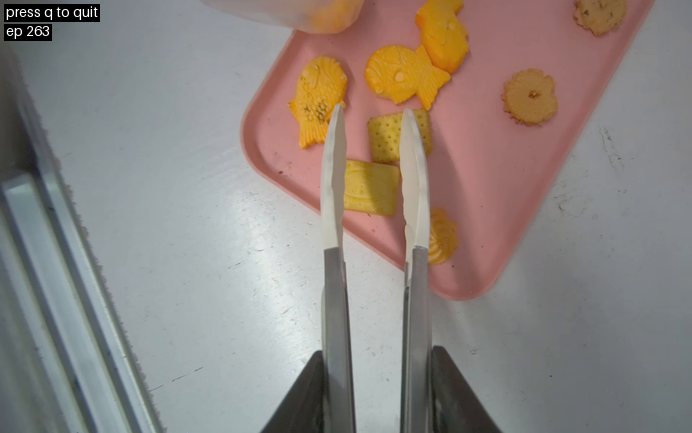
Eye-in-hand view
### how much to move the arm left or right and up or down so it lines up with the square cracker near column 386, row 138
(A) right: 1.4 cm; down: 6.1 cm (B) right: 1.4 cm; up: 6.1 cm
B

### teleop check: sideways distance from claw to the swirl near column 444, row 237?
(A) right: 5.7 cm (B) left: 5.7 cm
A

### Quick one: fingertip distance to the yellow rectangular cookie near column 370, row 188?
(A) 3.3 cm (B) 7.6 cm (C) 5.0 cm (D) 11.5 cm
D

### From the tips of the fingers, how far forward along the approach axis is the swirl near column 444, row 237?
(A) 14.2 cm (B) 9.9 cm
B

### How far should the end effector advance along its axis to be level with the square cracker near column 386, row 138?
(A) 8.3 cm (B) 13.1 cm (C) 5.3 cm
B

